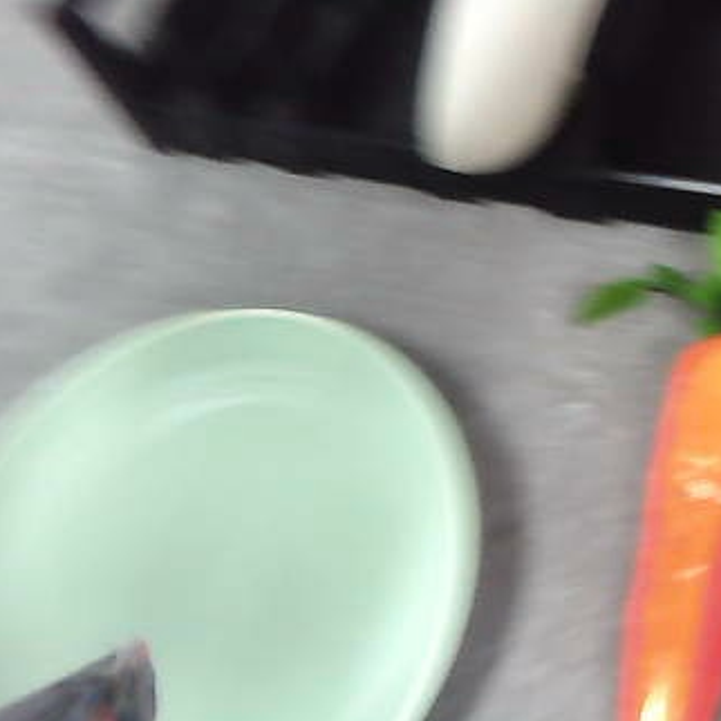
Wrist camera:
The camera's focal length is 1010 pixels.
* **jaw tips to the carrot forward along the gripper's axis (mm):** 138
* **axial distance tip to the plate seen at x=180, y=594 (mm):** 197
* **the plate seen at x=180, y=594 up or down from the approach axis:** down
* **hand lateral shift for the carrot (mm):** 55 right
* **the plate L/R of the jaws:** left
